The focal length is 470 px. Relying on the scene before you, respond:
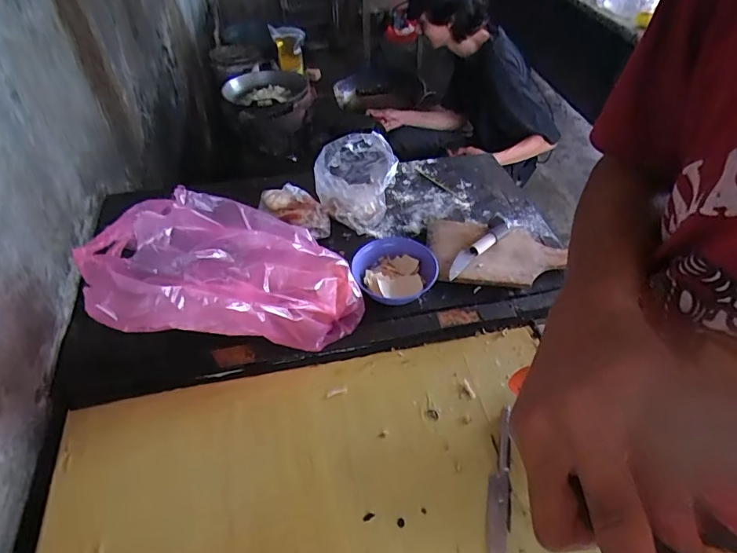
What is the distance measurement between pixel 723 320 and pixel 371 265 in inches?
24.93

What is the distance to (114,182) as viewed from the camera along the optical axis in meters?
1.085

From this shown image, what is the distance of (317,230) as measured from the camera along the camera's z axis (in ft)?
3.035

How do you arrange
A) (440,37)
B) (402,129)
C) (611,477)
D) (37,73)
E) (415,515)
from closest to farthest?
(611,477) < (415,515) < (37,73) < (440,37) < (402,129)

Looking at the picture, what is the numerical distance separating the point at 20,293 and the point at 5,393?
14.6 cm

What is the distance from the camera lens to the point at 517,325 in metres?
0.797

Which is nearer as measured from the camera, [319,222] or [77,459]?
[77,459]

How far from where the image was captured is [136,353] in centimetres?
73.0

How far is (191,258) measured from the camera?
59.2 cm

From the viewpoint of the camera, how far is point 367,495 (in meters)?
0.611

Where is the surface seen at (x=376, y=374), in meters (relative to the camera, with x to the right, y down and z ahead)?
(0.012, 0.152, 0.732)

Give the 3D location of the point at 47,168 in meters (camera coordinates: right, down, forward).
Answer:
(-0.554, -0.187, 0.809)

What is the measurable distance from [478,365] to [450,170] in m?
0.534

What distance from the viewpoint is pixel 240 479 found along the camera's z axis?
62.4 centimetres

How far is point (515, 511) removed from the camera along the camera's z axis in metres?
0.598

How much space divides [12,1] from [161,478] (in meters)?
0.824

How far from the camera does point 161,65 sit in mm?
1807

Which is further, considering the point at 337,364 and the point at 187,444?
the point at 337,364

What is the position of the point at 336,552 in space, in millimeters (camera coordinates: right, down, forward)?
(-39, 333, 566)

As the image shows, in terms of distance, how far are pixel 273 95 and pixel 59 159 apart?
0.826 metres

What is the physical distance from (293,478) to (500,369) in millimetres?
353

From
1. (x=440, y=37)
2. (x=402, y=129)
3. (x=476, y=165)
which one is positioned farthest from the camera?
(x=402, y=129)

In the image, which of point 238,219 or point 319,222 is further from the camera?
point 319,222
